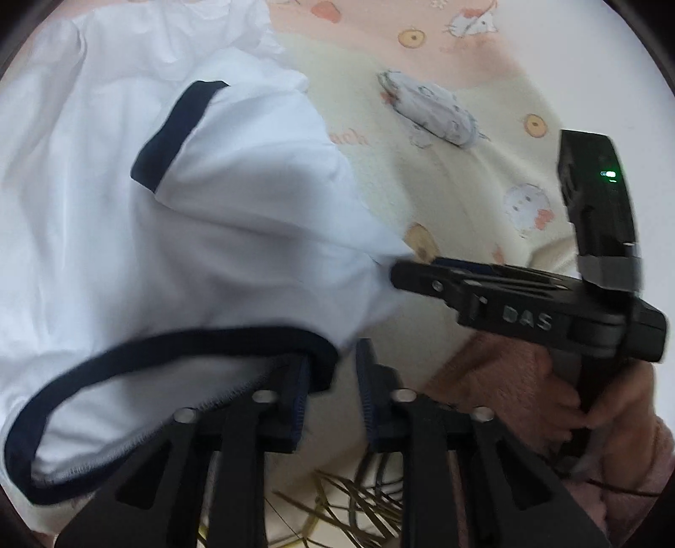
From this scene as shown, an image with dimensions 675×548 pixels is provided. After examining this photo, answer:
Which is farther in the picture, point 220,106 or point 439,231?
point 439,231

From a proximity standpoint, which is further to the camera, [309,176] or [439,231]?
[439,231]

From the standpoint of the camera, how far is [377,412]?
2.85 inches

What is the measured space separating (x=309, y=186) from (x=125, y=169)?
0.370 ft

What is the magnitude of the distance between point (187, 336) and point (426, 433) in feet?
0.34

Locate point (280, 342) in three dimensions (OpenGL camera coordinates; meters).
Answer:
(-0.024, -0.027, -0.112)

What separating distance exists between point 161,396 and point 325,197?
12.9 centimetres

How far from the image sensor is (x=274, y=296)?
12.5cm

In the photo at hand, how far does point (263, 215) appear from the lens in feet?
0.40

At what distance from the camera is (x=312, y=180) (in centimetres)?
12.4

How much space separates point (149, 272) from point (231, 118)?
0.09 m

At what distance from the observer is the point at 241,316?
0.399 ft

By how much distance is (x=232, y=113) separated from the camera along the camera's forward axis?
111mm

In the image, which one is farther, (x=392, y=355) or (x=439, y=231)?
(x=439, y=231)

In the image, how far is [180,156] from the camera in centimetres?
10.2

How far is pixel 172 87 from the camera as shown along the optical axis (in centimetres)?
12.8

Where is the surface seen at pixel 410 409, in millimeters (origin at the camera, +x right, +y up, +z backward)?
(23, -39, -71)

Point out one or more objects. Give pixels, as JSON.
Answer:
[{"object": "navy neckline band", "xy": [169, 341]}, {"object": "fuzzy pink sleeve", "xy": [638, 511]}]
